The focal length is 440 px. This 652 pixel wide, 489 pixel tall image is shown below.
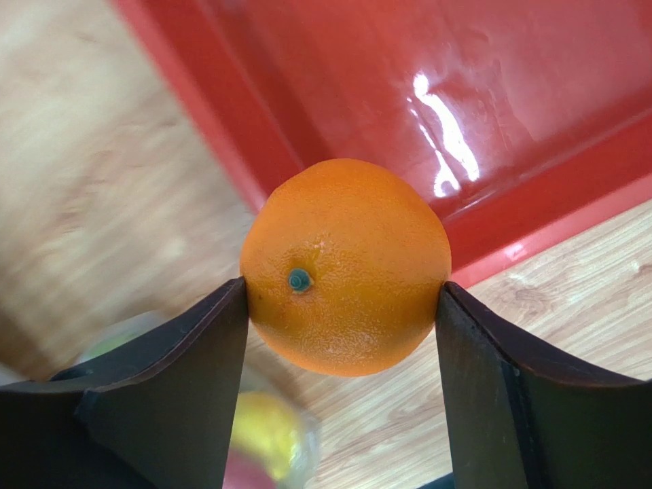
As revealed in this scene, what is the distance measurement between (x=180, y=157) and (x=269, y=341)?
218 mm

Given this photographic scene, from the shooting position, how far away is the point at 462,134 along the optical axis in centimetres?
28.8

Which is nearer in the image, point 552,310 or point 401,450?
point 552,310

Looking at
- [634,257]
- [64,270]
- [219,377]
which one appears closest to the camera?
[219,377]

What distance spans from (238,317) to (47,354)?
34.8cm

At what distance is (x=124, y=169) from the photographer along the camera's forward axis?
33.1 centimetres

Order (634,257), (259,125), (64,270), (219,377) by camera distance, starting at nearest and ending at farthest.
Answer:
(219,377) → (259,125) → (634,257) → (64,270)

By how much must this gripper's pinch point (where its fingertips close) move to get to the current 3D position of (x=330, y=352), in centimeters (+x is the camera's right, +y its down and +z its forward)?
(-0.2, 1.6, -1.6)

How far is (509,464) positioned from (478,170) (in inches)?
9.60

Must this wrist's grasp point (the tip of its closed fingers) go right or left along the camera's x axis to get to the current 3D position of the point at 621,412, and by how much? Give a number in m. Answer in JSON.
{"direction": "right", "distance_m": 0.028}

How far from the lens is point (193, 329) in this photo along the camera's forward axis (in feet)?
0.337

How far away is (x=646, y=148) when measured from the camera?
0.235 metres

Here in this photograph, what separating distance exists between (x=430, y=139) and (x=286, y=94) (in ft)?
0.330

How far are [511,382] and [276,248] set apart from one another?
0.078m

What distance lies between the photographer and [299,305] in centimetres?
13.1

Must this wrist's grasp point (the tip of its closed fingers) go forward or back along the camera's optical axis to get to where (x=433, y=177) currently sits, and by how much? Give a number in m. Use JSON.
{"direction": "forward", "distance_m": 0.149}

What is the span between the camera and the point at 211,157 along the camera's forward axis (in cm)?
31.9

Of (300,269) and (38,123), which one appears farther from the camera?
(38,123)

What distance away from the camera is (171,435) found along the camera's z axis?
3.31 inches

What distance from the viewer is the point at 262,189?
242mm

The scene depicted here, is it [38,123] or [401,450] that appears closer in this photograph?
[38,123]

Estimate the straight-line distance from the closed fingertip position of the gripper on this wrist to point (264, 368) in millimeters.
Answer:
242

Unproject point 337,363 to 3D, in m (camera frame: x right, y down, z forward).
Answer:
(0.004, 0.037, 0.137)

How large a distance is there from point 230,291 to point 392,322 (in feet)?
0.164

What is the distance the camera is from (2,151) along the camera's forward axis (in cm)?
33.9

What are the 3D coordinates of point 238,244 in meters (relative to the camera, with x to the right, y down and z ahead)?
(-0.067, 0.000, 0.337)

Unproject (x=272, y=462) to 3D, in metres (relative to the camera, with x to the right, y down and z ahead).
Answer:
(-0.036, 0.148, 0.297)
